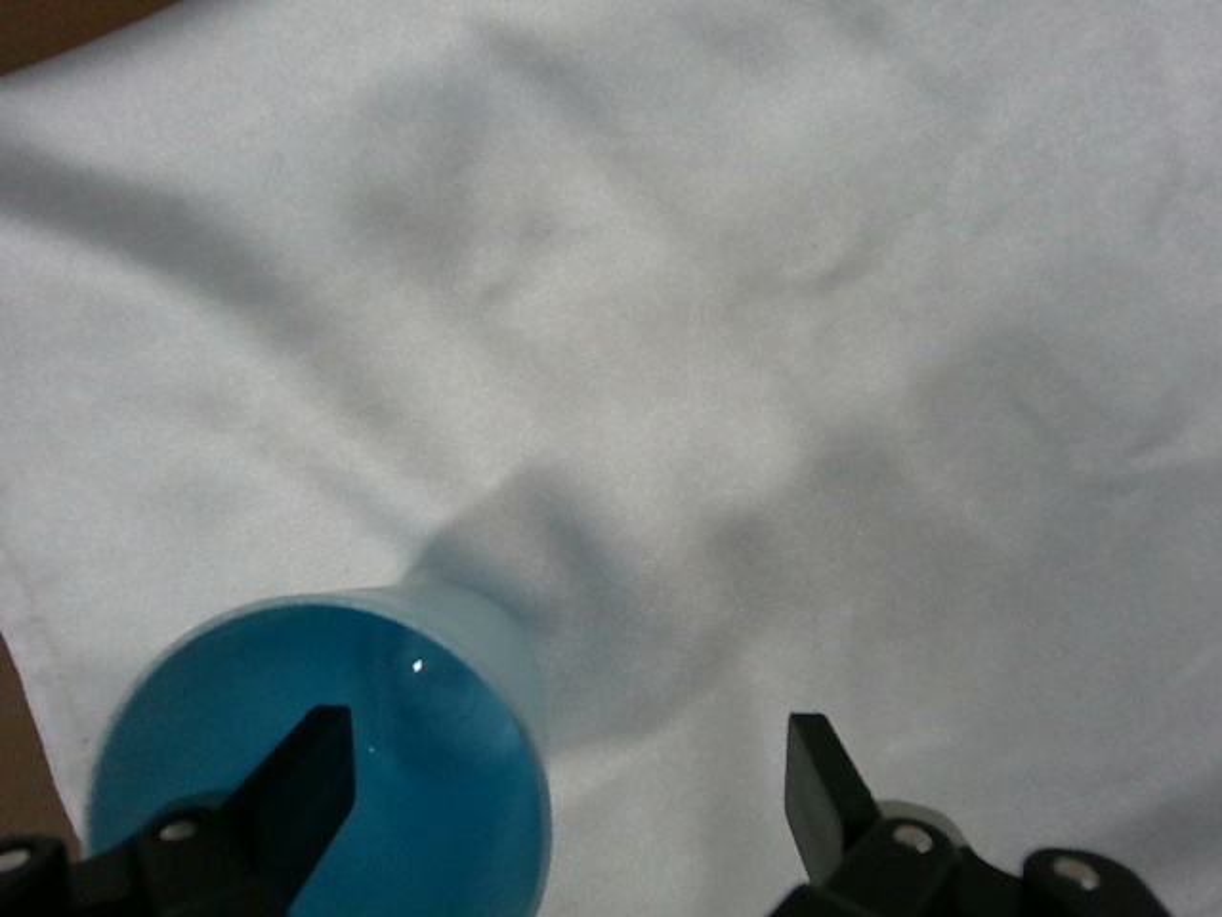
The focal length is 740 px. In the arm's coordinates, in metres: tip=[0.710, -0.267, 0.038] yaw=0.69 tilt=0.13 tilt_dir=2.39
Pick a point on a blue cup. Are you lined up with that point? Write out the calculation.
Blue cup: at (430, 667)
Going straight down, the gripper lands at: (581, 702)
Error right in the picture ≈ -0.041 m
Error up in the picture ≈ 0.009 m
Picture right, in the arm's axes = (cos(yaw), sin(yaw)) = (cos(0.69), sin(0.69)) = (0.771, 0.637)
Picture up, in the arm's axes = (-sin(yaw), cos(yaw)) = (-0.637, 0.771)
Move = error right × picture right + error up × picture up = -0.041 × (0.771, 0.637) + 0.009 × (-0.637, 0.771) = (-0.037, -0.019) m
New position = tip + move = (0.710, -0.267) + (-0.037, -0.019) = (0.673, -0.286) m
Distance to move = √((-0.037)² + (-0.019)²) = 0.042 m
Lined up (within 0.02 m)? 0.042 ≥ 0.02, so no
